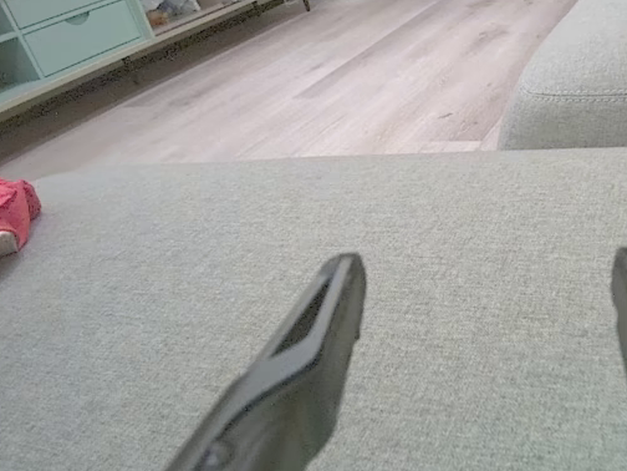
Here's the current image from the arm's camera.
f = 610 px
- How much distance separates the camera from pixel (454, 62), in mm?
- 1748 millimeters
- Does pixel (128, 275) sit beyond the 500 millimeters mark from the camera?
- No
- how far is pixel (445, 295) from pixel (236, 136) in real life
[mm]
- 1532 millimeters
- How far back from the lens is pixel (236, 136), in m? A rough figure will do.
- 1.72 meters
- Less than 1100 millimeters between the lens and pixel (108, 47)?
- No
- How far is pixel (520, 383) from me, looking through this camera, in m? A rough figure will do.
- 0.18 meters
